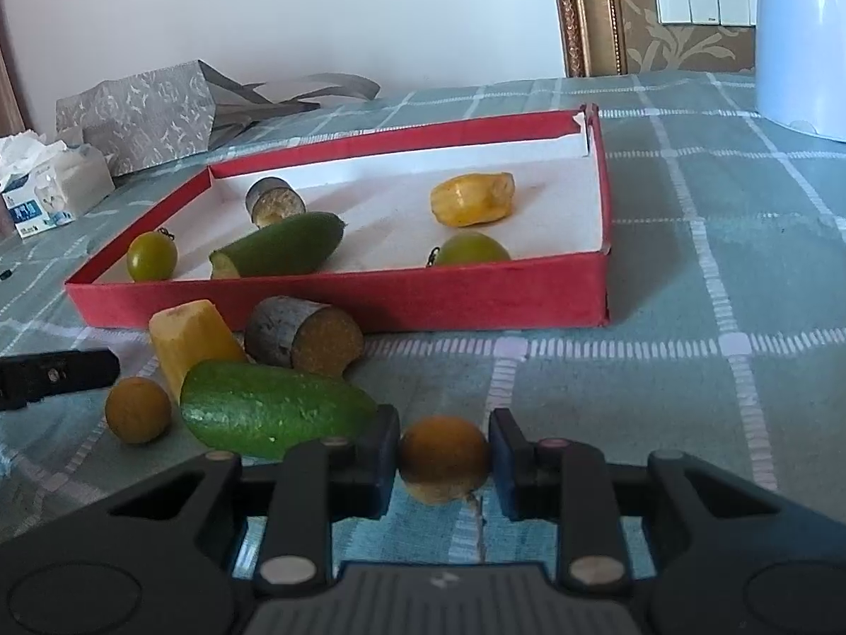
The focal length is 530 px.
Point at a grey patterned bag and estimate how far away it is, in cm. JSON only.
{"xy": [140, 124], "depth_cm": 58.1}
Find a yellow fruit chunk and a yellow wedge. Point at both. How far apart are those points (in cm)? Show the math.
Yellow fruit chunk: pixel (473, 199), depth ≈ 28.0 cm
Yellow wedge: pixel (194, 341), depth ≈ 18.2 cm
Difference in the image plane ≈ 12.9 cm
Depth difference = 28.0 − 18.2 = 9.8 cm
Straight-line distance = √(difference in the image plane² + depth difference²) = √(12.9² + 9.8²) = 16.2 cm
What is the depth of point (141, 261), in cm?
29.9
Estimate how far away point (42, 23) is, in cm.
83.9
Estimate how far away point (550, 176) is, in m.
0.328
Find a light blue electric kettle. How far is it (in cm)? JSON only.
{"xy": [833, 6], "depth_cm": 29.1}
